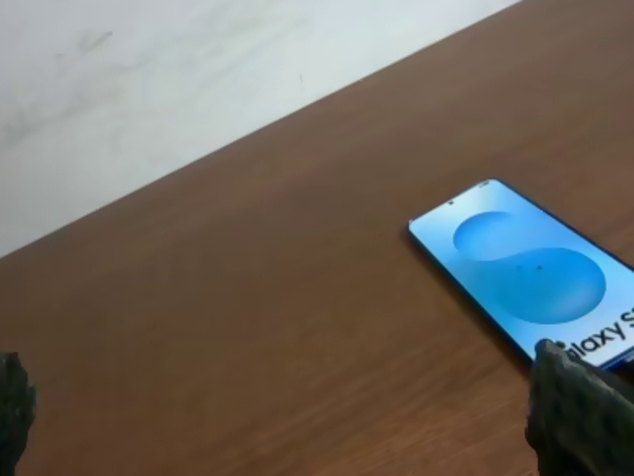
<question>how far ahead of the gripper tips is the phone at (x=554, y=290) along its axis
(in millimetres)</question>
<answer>159 mm</answer>
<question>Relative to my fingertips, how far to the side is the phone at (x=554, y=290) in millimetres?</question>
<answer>right by 146 mm</answer>
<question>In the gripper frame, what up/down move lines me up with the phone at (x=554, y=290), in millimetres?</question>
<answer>down by 99 mm</answer>
